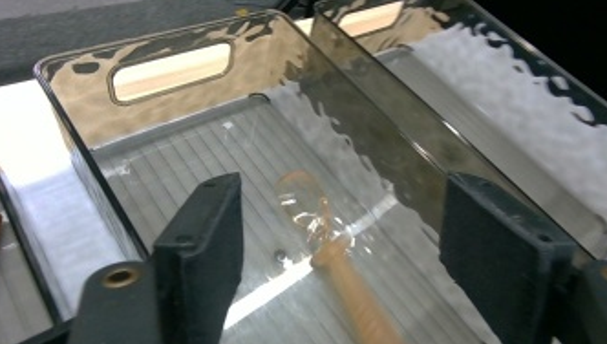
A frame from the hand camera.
Along the viewing direction, how far away is the point at (41, 315)? Tell me briefly.
Answer: Estimated at 198 millimetres.
Along the viewing direction, how far away is the point at (567, 225)? Tell me briefly.
Answer: Estimated at 318 millimetres.
Along the viewing direction, how far away is the point at (128, 43)? Tell me briefly.
Answer: Estimated at 224 millimetres.
Along the viewing direction, how far away is the point at (236, 121)? Tell me briefly.
Answer: Estimated at 306 millimetres.
Along the viewing direction, how far away is the point at (159, 156)? Tell me briefly.
Answer: Estimated at 271 millimetres.
